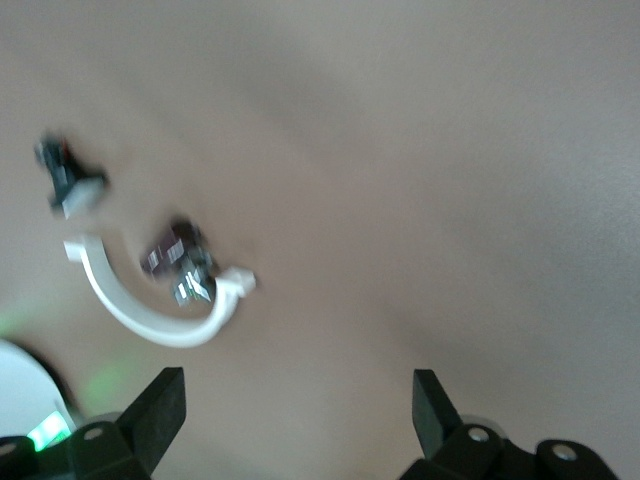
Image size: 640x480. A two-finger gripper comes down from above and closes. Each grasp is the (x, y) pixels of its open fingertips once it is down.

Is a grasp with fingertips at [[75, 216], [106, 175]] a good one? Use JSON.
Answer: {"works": true}

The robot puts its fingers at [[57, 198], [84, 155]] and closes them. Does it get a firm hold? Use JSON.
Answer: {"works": true}

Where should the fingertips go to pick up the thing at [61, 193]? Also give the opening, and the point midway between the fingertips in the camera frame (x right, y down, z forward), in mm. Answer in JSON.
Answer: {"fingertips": [[33, 133], [100, 211]], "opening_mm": 89, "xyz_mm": [-238, -66, 358]}

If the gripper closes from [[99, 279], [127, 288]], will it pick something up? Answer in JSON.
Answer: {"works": true}

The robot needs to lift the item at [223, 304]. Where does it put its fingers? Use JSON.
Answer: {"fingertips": [[177, 316], [200, 346]]}

